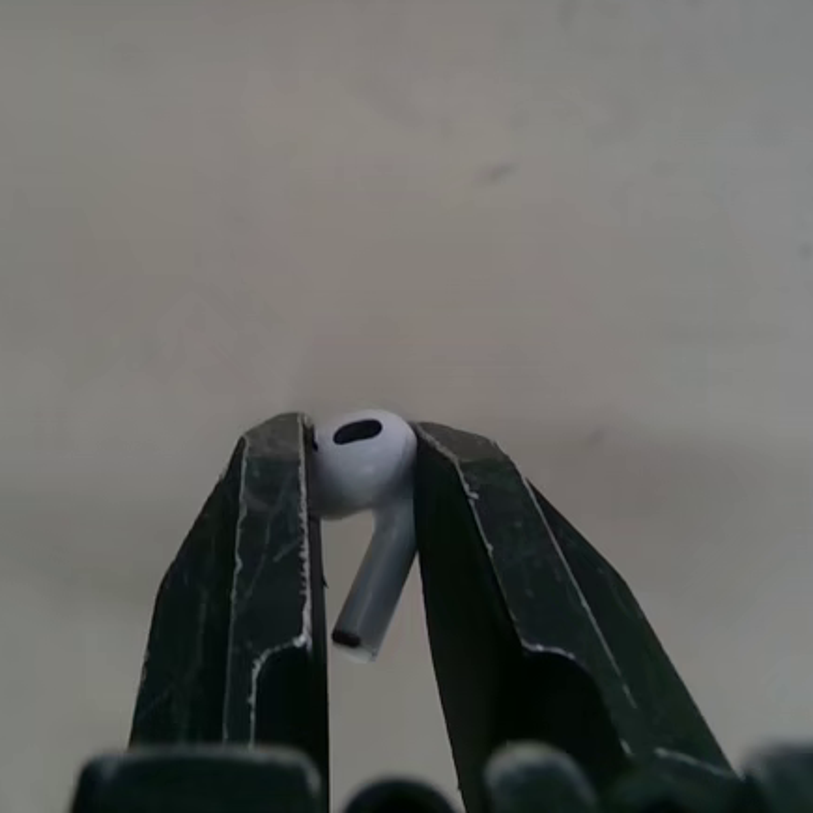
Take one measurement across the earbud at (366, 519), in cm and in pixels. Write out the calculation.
True size ≈ 3.2 cm
Opposite edges: (366, 412), (366, 656)
Size in pixels = 656 − 412 = 244 px
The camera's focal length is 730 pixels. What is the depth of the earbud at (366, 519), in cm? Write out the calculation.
Depth = focal length × true size / size in pixels = 730 × 3.2 / 244 = 9.6 cm
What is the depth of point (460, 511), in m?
0.074
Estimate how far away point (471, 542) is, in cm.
6.9
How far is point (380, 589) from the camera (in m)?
0.096
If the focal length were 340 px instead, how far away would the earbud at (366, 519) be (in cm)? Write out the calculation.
Depth = focal length × true size / size in pixels = 340 × 3.2 / 244 = 4.5 cm
